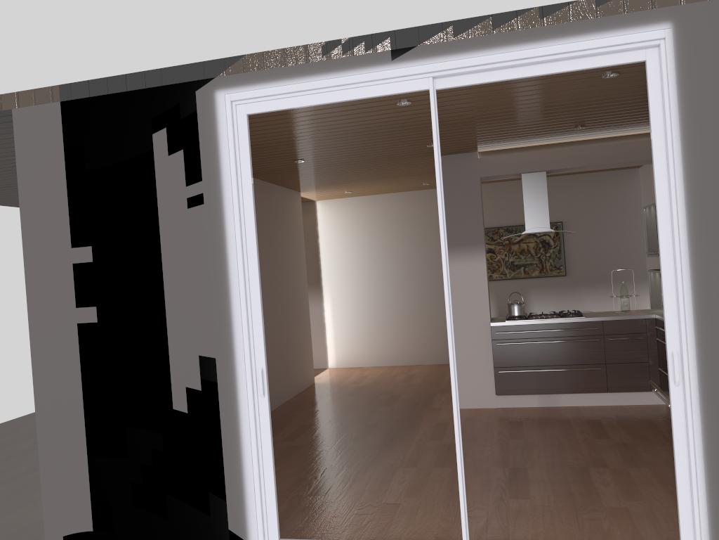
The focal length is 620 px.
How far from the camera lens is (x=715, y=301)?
2.93 metres

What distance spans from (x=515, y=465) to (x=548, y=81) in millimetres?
2786

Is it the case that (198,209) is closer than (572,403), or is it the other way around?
(198,209)

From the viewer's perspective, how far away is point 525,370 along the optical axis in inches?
252

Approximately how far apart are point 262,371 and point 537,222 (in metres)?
3.99

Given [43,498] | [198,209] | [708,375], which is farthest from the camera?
[43,498]

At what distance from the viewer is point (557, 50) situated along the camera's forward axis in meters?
3.07

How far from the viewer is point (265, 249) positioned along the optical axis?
7.36m

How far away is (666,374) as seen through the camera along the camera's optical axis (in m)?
5.69

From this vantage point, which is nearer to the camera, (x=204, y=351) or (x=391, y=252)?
(x=204, y=351)

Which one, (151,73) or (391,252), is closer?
(151,73)

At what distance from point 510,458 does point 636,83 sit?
291cm

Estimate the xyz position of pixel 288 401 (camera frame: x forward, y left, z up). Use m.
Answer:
(7.70, 0.88, -1.62)

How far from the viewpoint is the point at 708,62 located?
115 inches

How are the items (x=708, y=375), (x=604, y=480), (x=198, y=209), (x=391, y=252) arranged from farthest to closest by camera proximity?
1. (x=391, y=252)
2. (x=604, y=480)
3. (x=198, y=209)
4. (x=708, y=375)

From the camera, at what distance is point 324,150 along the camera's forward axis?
5833 mm

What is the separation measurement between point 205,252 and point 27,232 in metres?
1.19

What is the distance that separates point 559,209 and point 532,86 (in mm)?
5313

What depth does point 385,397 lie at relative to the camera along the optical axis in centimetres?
748

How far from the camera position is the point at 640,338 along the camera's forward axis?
611 centimetres

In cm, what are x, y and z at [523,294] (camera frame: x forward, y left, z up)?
(932, -245, -37)

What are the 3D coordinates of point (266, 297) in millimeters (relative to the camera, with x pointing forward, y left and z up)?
(7295, 1090, -325)

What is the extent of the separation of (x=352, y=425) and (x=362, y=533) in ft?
8.48
